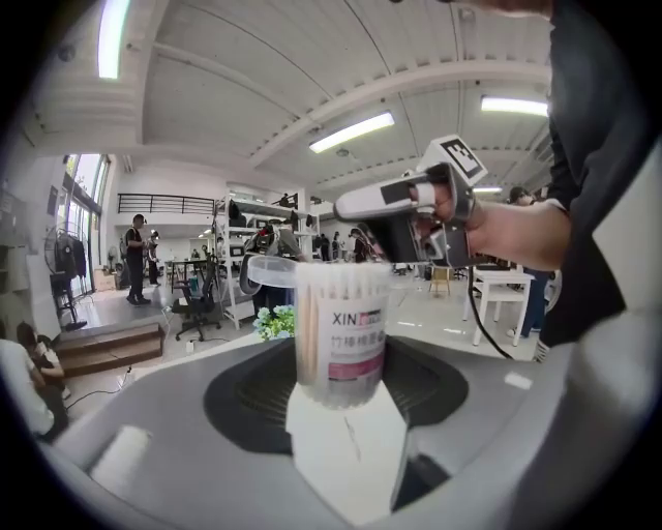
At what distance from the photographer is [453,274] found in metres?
4.444

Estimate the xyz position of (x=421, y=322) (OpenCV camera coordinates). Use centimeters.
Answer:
(130.2, 86.3, 200.8)

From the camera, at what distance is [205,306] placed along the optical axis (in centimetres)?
174.3

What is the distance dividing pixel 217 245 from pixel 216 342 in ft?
4.827

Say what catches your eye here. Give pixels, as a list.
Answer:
- cotton swab container (341, 330)

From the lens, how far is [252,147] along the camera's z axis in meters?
2.143

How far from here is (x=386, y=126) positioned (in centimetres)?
179.0

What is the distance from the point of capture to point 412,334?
67.83 inches

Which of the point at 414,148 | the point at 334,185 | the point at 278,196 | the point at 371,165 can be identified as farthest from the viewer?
the point at 278,196

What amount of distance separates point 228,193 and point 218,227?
0.561 m

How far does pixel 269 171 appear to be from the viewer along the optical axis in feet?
9.247

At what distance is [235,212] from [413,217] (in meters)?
2.327

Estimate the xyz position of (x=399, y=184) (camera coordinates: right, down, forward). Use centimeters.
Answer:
(6.6, -7.7, 13.7)

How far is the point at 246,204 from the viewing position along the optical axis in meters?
2.167

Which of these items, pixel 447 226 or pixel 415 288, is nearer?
pixel 447 226

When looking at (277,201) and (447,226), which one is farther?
(277,201)

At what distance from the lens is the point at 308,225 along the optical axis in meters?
3.203

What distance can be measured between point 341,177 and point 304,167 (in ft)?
3.270
